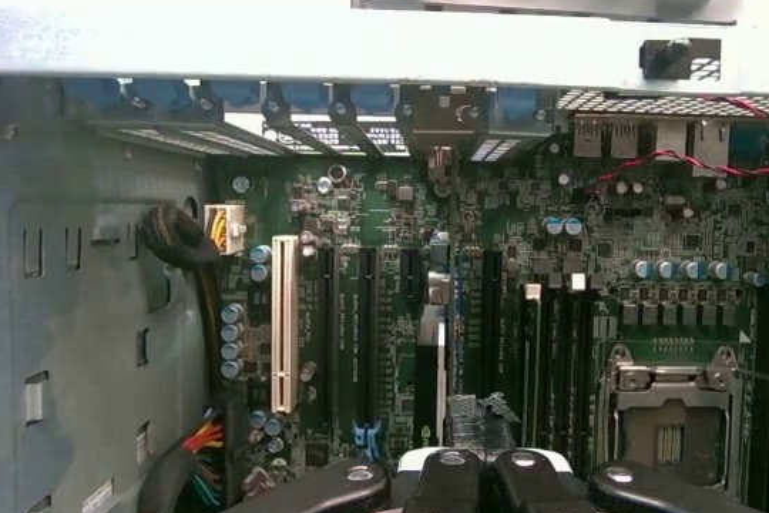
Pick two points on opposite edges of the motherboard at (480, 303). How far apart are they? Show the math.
True span ~ 27.4 cm
Opposite edges: (223, 296), (757, 311)
Span in the image = sqrt((757 - 223)**2 + (311 - 296)**2) = 534 px
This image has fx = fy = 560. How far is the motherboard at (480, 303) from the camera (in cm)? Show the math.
Depth = focal length * true span / span in the image = 560 * 27.4 / 534 = 28.7 cm
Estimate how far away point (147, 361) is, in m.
0.225
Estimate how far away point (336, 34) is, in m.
0.128
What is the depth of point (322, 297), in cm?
27.9
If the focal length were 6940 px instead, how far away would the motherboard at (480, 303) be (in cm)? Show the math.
Depth = focal length * true span / span in the image = 6940 * 27.4 / 534 = 356.1 cm
